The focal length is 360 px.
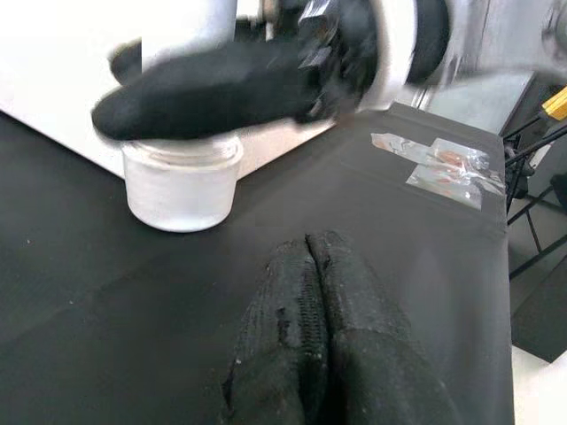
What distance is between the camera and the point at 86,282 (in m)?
0.145

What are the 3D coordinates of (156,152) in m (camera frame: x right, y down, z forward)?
(-0.055, -0.026, 0.152)

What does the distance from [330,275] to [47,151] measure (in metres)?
0.214

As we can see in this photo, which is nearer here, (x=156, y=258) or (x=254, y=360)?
(x=254, y=360)

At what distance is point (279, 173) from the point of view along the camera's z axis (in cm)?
25.4

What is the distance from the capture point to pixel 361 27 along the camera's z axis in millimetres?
109

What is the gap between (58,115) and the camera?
0.713 feet

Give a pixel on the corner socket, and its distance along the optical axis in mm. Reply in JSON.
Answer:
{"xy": [182, 181], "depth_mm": 160}

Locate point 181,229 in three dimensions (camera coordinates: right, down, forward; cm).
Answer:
(-5.1, 0.8, 17.6)

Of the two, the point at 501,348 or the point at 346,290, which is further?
the point at 501,348

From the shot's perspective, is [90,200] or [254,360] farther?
[90,200]

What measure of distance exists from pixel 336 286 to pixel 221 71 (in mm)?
66

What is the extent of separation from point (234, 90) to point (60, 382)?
0.103 meters

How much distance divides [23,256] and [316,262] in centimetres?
13.7

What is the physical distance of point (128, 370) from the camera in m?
0.118

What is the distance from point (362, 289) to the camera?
6.8 cm

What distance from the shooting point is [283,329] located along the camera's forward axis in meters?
0.061

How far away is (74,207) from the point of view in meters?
0.180
